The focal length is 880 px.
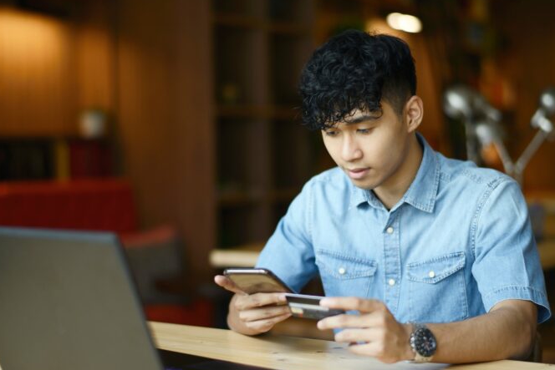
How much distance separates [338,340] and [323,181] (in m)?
0.79

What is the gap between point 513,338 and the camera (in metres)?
1.57

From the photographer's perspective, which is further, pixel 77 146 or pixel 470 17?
pixel 470 17

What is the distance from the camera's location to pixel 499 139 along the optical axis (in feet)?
13.0

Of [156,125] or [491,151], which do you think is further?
[491,151]

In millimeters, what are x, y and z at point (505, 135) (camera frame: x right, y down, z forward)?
(1083, -235, 4191)

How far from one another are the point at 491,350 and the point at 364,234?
533mm

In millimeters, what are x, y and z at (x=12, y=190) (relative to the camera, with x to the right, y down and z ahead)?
(-1299, 25, 4306)

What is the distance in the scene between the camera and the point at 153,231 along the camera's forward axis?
4.92 metres

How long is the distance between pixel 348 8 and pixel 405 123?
506 cm

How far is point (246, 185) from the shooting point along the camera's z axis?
17.5ft

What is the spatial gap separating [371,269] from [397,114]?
37 cm

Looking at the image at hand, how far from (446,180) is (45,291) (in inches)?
40.5

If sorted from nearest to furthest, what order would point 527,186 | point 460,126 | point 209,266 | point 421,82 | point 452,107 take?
point 452,107 < point 209,266 < point 460,126 < point 421,82 < point 527,186

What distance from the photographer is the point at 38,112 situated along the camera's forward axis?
5066 mm

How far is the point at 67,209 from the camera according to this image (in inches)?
178

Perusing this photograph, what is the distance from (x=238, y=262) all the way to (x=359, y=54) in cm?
172

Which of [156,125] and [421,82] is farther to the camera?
[421,82]

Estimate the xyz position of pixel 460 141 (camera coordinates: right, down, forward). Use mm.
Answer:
(1311, -310, 6293)

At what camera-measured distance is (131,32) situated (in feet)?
16.7

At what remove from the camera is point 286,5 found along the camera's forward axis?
18.4ft

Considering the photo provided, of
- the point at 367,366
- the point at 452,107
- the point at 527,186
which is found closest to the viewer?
the point at 367,366

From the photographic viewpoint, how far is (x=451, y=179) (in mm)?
1934
